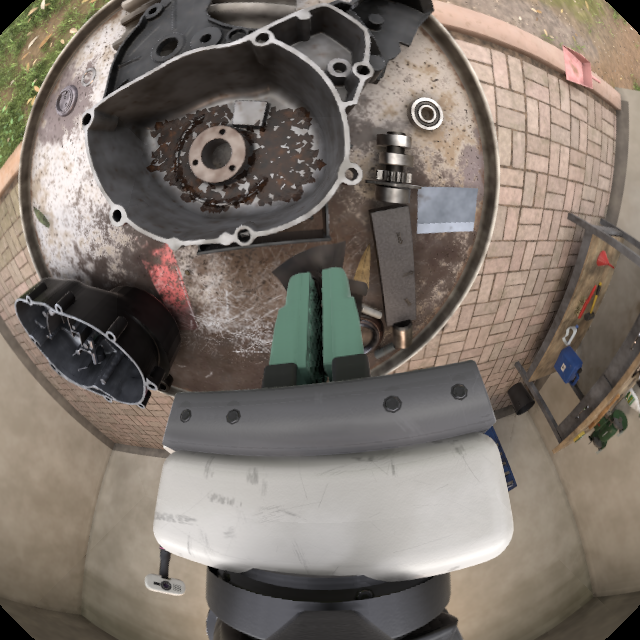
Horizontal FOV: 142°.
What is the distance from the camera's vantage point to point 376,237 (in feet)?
0.75

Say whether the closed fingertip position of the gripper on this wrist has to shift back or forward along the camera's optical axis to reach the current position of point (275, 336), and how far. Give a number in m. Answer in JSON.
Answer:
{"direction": "back", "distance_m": 0.038}

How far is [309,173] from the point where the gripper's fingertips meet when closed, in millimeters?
123

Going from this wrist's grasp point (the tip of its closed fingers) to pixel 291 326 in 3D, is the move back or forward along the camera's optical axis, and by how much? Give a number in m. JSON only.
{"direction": "back", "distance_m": 0.036}

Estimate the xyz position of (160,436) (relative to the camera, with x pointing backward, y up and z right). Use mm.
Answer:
(-2294, -1298, -1777)

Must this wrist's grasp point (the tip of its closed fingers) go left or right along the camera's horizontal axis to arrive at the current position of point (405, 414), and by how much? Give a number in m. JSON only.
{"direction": "right", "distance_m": 0.019}

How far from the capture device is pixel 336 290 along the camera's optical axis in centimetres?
10.3

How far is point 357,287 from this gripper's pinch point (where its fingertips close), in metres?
0.02

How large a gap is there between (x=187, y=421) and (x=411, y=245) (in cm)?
23.7

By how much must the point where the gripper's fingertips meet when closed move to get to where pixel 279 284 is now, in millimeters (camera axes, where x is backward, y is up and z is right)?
(-138, 27, -45)

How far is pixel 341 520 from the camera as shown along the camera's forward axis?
0.04 m

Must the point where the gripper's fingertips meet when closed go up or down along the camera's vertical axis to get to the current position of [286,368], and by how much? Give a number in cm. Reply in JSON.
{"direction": "down", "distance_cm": 2.6}

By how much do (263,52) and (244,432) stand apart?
0.19 meters

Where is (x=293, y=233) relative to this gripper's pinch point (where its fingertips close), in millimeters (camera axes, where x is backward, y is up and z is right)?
(-50, 53, -21)

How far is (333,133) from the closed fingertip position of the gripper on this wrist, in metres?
0.11

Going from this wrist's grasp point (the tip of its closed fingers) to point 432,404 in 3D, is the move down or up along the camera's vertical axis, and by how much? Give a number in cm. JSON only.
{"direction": "down", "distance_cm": 3.1}

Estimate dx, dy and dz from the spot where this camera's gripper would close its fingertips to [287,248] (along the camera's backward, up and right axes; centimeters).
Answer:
(-11.4, 6.0, -3.4)

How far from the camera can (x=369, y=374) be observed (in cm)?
7.4

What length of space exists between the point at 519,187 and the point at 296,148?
1419 millimetres

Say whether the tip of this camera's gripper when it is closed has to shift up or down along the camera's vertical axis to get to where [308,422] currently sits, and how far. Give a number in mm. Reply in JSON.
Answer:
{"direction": "down", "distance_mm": 36}
